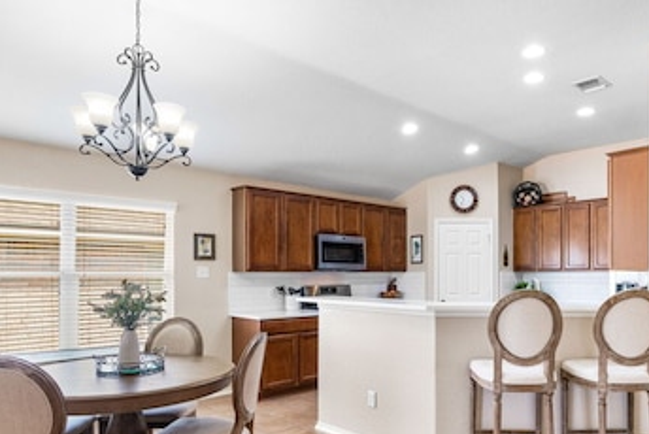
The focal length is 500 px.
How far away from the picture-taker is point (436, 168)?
20.1 feet

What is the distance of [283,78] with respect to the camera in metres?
3.83

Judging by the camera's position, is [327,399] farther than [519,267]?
No

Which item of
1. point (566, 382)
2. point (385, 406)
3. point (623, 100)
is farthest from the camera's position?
point (623, 100)

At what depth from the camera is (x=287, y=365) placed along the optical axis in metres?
5.23

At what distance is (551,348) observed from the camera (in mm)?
2494

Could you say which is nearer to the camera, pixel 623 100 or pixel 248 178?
pixel 623 100

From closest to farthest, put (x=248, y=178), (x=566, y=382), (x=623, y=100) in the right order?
1. (x=566, y=382)
2. (x=623, y=100)
3. (x=248, y=178)

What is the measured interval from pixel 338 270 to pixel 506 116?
2700 millimetres

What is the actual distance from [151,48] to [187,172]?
2.04 metres

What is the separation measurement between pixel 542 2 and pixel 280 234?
3.62 m

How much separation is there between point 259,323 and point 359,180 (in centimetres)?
214

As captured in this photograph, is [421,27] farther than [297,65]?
No

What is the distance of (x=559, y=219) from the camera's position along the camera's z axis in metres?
5.70

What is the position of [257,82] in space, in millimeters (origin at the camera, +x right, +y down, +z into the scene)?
(-454, -957, 3856)

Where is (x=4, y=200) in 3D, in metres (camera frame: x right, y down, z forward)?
(-2.53, -0.09, 4.45)

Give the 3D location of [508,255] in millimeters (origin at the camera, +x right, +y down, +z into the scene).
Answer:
(2332, 497, 6020)

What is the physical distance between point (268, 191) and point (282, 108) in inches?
56.2

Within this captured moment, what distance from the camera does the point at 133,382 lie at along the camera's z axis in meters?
2.60

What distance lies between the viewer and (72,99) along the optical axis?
155 inches

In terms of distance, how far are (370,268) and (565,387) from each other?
3.62m

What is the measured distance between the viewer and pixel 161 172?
5.14 metres

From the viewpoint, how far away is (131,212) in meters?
5.04
